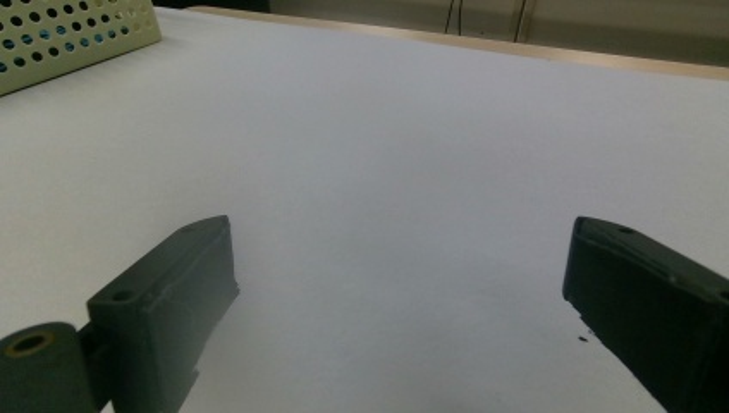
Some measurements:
Q1. Judge whether the spot at (649, 367) lies more than 30mm away from the camera.
A1. yep

Q2. Looking at this photo, what's the depth of the spot at (317, 394)?
A2. Its depth is about 136mm.

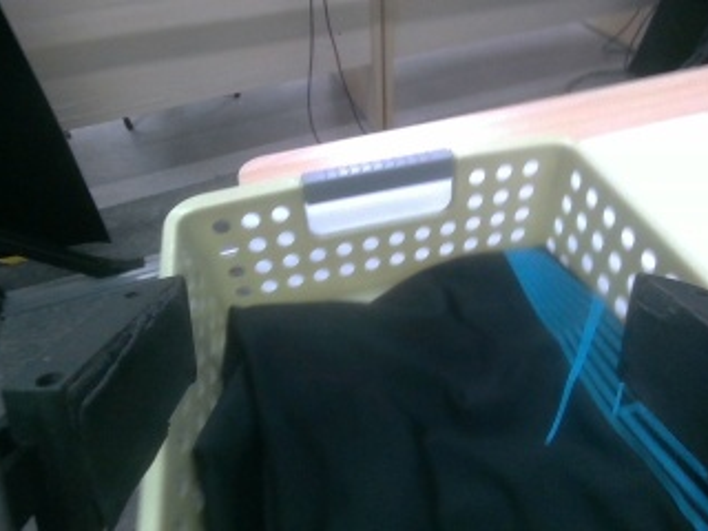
Q3. Judge whether the spot at (295, 363) lies more than 100mm away from the camera.
A3. yep

Q4. Looking at this photo, what's the depth of the spot at (69, 40)?
A4. Its depth is about 1129mm.

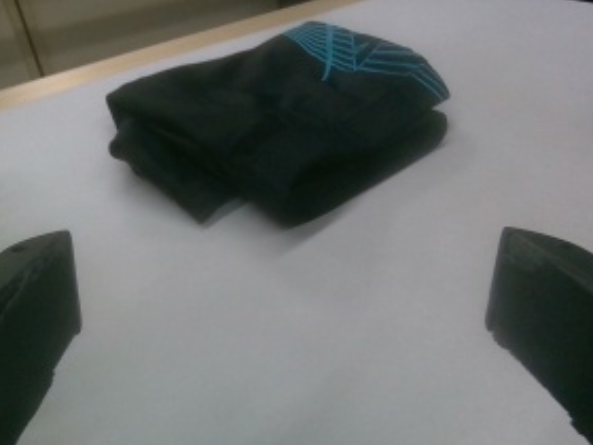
Q5. Judge whether the spot at (134, 1) lies more than 2400mm away from the camera.
A5. nope

Q6. Looking at this photo, what's the depth of the spot at (246, 219)?
A6. Its depth is about 247mm.

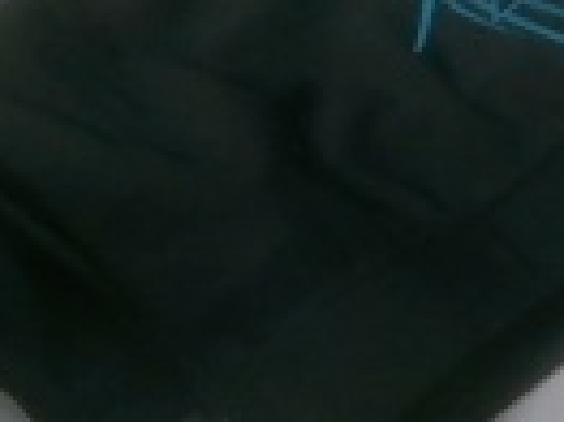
Q7. Judge whether the spot at (290, 286) lies more than 330mm away from the camera.
A7. nope

Q8. Looking at this photo, what's the depth of the spot at (299, 144)?
A8. Its depth is about 219mm.

